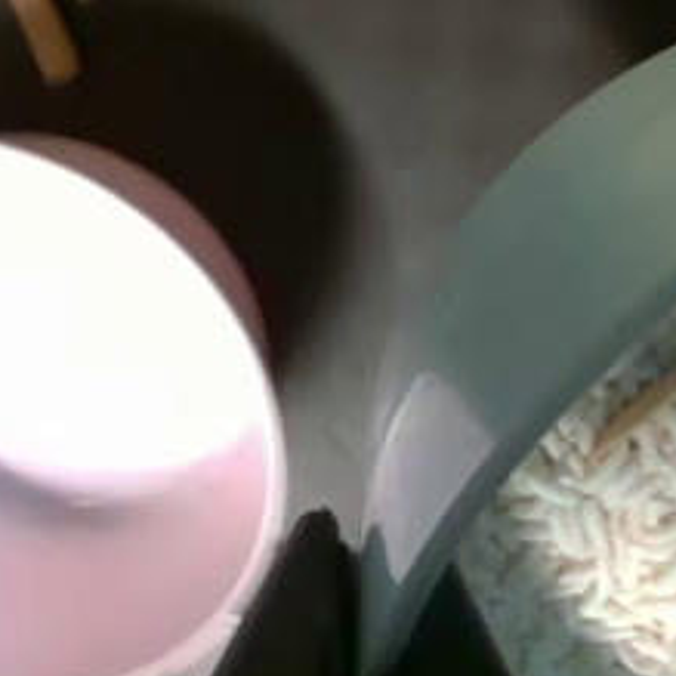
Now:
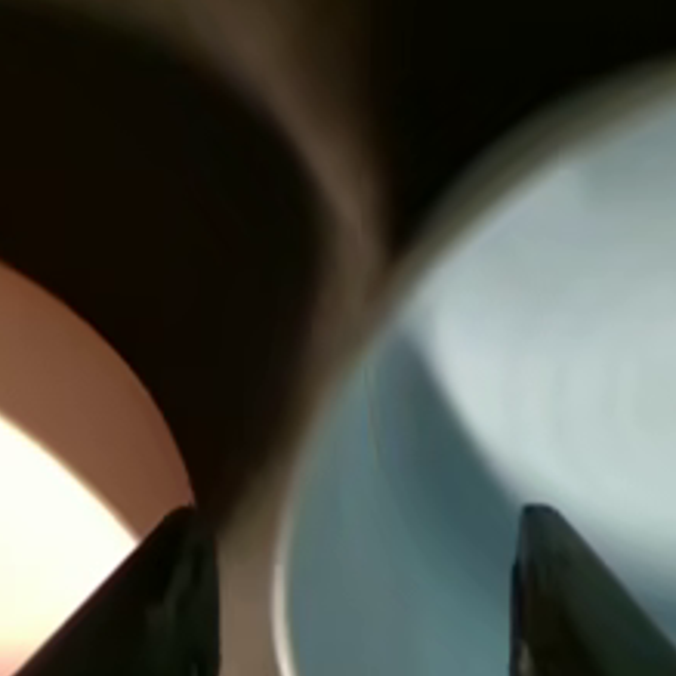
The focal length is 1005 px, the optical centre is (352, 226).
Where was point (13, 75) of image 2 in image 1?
[139, 45]
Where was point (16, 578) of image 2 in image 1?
[151, 396]
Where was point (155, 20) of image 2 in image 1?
[224, 3]
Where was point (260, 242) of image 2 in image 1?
[299, 145]
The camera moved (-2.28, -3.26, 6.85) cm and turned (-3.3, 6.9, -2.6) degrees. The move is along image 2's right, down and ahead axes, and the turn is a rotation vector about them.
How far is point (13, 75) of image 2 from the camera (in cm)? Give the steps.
In image 1: (139, 45)
Lens distortion: small
Without the rotation = (139, 45) rotated by (3.3, -6.9, 2.6) degrees = (15, -35)
Shift in y = -35 - 75 = -110 px
Pixels from centre = -35 - 226 = -261 px
Depth = (focal length * move down - pixels from centre * move ahead) / shift = (1005 * (-3.26) - (-261) * 6.85) / (-110) = (-3276.3 - (-1787.85)) / (-110) = -1488.45 / (-110) = 13.5 cm
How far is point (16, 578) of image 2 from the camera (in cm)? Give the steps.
In image 1: (151, 396)
Lens distortion: small
Without the rotation = (151, 396) rotated by (3.3, -6.9, 2.6) degrees = (17, 329)
Shift in y = 329 - 578 = -249 px
Pixels from centre = 329 - 226 = 103 px
Depth = (focal length * move down - pixels from centre * move ahead) / shift = (1005 * (-3.26) - 103 * 6.85) / (-249) = (-3276.3 - 705.55) / (-249) = -3981.85 / (-249) = 16.0 cm
